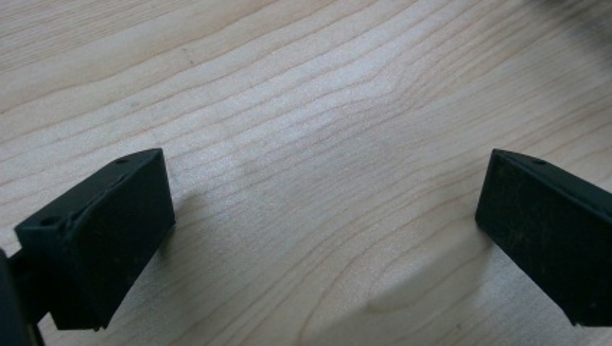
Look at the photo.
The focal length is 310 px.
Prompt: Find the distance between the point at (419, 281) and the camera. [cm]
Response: 9.5 centimeters

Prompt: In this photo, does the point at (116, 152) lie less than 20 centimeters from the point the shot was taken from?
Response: yes

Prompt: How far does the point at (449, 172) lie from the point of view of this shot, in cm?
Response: 10.7 centimeters

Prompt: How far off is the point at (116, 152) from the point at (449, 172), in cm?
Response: 11.2 centimeters

